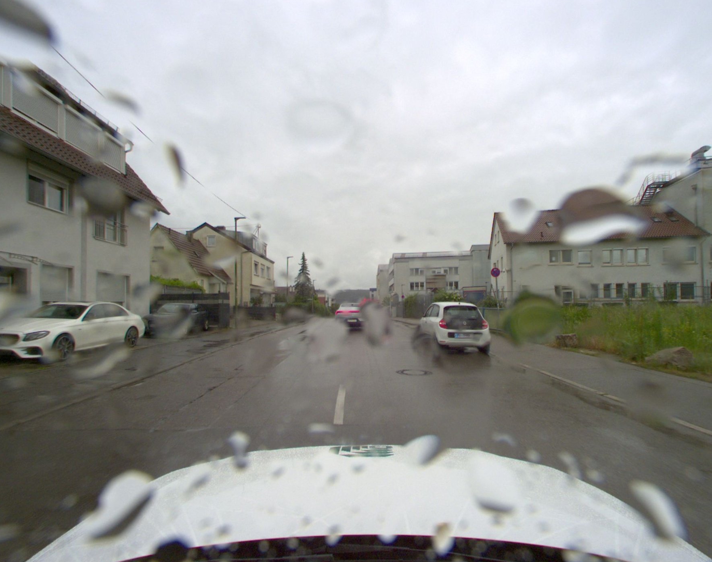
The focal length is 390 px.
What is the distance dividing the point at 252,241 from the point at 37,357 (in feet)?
106

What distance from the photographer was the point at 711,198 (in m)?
33.7

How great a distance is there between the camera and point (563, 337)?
40.1 feet

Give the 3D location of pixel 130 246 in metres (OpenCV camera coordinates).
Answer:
(-10.26, -1.52, 17.79)

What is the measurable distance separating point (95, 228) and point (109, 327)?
6454 millimetres

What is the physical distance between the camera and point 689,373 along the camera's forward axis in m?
7.65

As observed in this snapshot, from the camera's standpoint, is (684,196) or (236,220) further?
(684,196)

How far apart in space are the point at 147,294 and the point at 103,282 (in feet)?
10.2

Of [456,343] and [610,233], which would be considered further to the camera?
[610,233]

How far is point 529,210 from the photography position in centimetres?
4189

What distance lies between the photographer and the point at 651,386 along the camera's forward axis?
6.72 meters

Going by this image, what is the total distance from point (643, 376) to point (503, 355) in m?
3.76

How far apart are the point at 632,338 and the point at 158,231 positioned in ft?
102

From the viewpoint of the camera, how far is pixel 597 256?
35.3 m

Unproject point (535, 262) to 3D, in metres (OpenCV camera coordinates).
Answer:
(16.56, -1.64, 36.48)

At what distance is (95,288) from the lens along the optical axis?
1533cm

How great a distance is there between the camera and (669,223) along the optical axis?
35.6 metres

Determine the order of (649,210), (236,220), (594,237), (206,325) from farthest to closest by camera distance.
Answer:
(649,210) > (594,237) > (236,220) > (206,325)

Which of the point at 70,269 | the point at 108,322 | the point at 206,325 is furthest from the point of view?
the point at 206,325

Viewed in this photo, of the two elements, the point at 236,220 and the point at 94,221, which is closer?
the point at 94,221

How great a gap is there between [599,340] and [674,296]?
24.3 meters

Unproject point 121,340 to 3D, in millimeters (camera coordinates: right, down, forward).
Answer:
(-7184, 1817, 11869)

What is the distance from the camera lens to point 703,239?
111 feet
